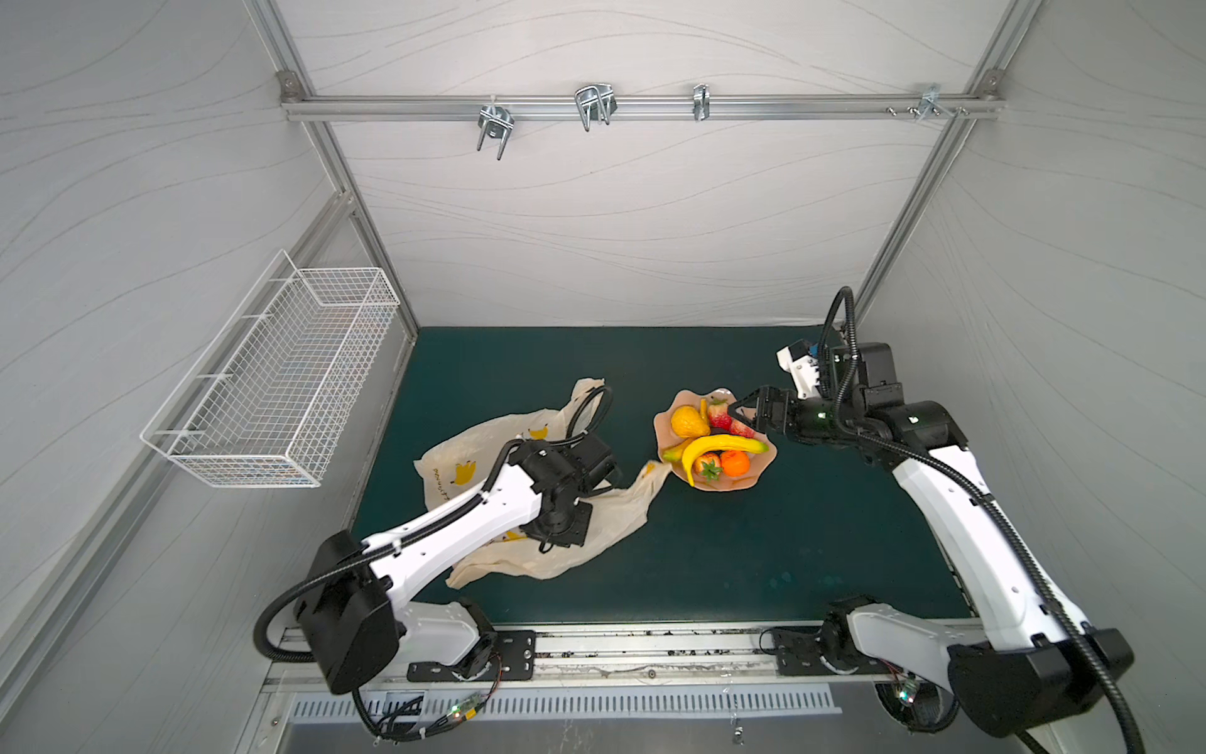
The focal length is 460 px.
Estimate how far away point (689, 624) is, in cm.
79.2
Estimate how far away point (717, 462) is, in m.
0.927
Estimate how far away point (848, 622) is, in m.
0.652
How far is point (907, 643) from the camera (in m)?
0.550
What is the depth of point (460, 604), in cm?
65.6
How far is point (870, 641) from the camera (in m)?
0.618
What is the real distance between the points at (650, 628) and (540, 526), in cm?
30.4
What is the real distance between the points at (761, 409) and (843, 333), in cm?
78.4
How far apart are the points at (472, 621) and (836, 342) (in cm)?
107.8
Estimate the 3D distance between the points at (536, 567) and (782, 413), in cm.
47.7
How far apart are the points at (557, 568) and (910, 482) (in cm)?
54.9
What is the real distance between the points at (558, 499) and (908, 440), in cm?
39.4
